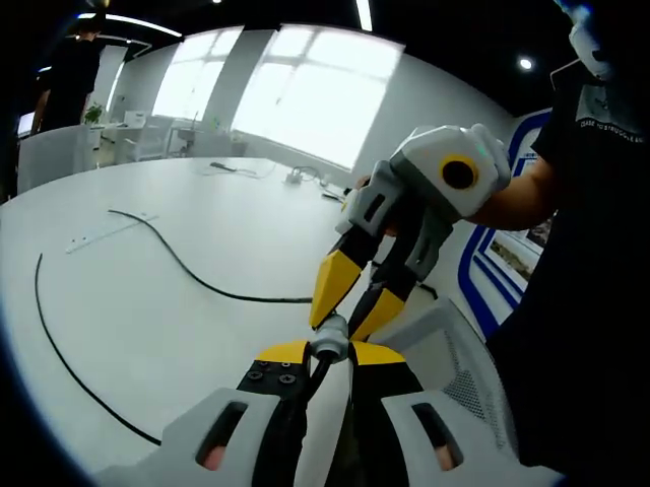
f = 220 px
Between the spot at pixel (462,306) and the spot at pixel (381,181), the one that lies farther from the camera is the spot at pixel (462,306).
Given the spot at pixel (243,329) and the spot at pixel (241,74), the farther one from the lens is the spot at pixel (241,74).
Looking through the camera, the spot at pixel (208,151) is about 1.34 m away.
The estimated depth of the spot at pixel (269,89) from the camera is 2.15 m.
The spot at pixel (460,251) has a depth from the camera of 2.12 m.
